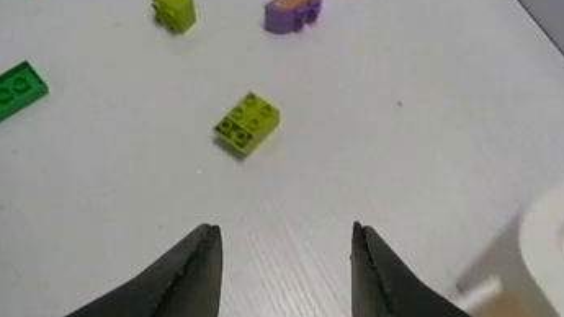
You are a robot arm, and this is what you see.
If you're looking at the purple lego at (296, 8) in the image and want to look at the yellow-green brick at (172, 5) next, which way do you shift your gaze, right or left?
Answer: left
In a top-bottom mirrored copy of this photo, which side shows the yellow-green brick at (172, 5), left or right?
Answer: left
